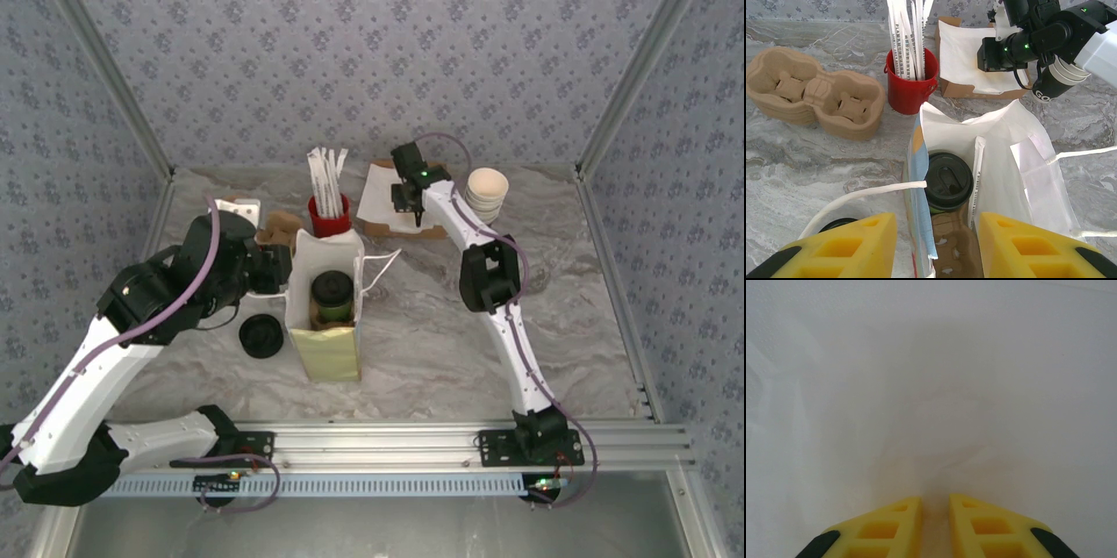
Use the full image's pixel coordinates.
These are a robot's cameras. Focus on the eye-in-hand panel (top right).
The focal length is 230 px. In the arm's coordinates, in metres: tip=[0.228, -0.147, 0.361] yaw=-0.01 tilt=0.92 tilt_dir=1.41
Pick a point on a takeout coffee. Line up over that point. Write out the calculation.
Takeout coffee: pixel (948, 178)
Where the gripper would land: (899, 244)
Error right in the image ~ 0.059 m
Error up in the image ~ 0.087 m
Image right, in the arm's axes = (cos(yaw), sin(yaw)) = (cos(-0.01), sin(-0.01)) = (1.000, -0.010)
Image up, in the arm's axes = (-sin(yaw), cos(yaw)) = (0.010, 1.000)
Move = error right * image right + error up * image up = 0.059 * (1.000, -0.010) + 0.087 * (0.010, 1.000) = (0.060, 0.086) m
Target = tip + move = (0.228, -0.147) + (0.060, 0.086) = (0.288, -0.061) m
Length of the move = sqrt(0.060**2 + 0.086**2) = 0.105 m
Lined up already (within 0.02 m)? 0.105 >= 0.02, so no
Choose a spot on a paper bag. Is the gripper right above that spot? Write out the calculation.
Paper bag: pixel (1024, 174)
Where the gripper would land: (899, 244)
Error right in the image ~ 0.120 m
Error up in the image ~ 0.067 m
Image right, in the arm's axes = (cos(yaw), sin(yaw)) = (cos(-0.01), sin(-0.01)) = (1.000, -0.010)
Image up, in the arm's axes = (-sin(yaw), cos(yaw)) = (0.010, 1.000)
Move = error right * image right + error up * image up = 0.120 * (1.000, -0.010) + 0.067 * (0.010, 1.000) = (0.121, 0.066) m
Target = tip + move = (0.228, -0.147) + (0.121, 0.066) = (0.349, -0.081) m
Length of the move = sqrt(0.121**2 + 0.066**2) = 0.138 m
Lined up (within 0.02 m)? 0.138 >= 0.02, so no
